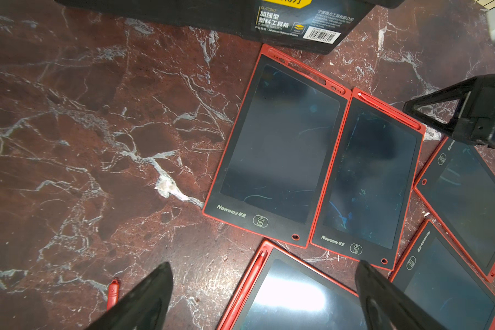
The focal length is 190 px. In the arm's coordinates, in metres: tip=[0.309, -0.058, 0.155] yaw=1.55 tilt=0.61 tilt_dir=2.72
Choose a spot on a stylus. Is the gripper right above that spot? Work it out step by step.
Stylus: pixel (239, 299)
Going straight down, the gripper lands at: (234, 217)
Gap right in the image ≈ 0.008 m
Gap up in the image ≈ -0.093 m
Image right, in the arm's axes = (cos(yaw), sin(yaw)) = (cos(1.55), sin(1.55)) = (0.021, 1.000)
Image up, in the arm's axes = (-sin(yaw), cos(yaw)) = (-1.000, 0.021)
Move = gap right × image right + gap up × image up = 0.008 × (0.021, 1.000) + (-0.093) × (-1.000, 0.021) = (0.093, 0.006) m
Target = tip + move = (0.309, -0.058) + (0.093, 0.006) = (0.402, -0.052) m
Distance to move = √(0.093² + 0.006²) = 0.093 m
Lined up (within 0.02 m)? 0.093 ≥ 0.02, so no
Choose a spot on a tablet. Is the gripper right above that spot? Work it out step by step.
Tablet: pixel (367, 193)
Going straight down, the gripper lands at: (234, 217)
Gap right in the image ≈ 0.195 m
Gap up in the image ≈ 0.024 m
Image right, in the arm's axes = (cos(yaw), sin(yaw)) = (cos(1.55), sin(1.55)) = (0.021, 1.000)
Image up, in the arm's axes = (-sin(yaw), cos(yaw)) = (-1.000, 0.021)
Move = gap right × image right + gap up × image up = 0.195 × (0.021, 1.000) + 0.024 × (-1.000, 0.021) = (-0.020, 0.196) m
Target = tip + move = (0.309, -0.058) + (-0.020, 0.196) = (0.289, 0.138) m
Distance to move = √((-0.020)² + 0.196²) = 0.197 m
Lined up (within 0.02 m)? 0.197 ≥ 0.02, so no
